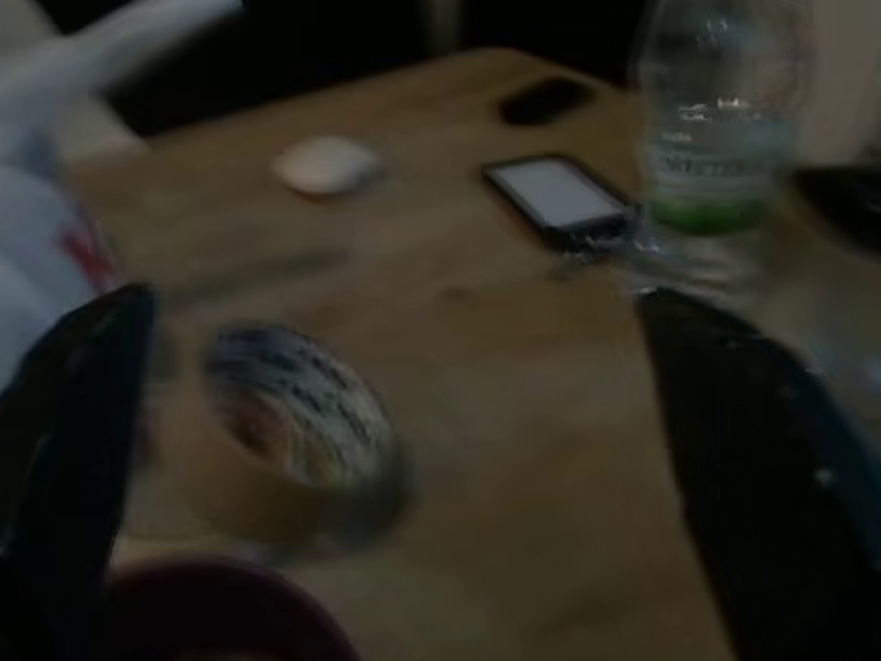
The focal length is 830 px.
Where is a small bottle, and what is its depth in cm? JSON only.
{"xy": [727, 37], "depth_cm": 33.1}
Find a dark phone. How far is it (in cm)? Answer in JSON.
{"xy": [541, 103], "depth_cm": 62.6}
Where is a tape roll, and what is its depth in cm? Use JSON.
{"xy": [274, 435], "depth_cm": 32.8}
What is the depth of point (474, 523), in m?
0.30
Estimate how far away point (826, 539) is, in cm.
6.9
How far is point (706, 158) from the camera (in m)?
0.36
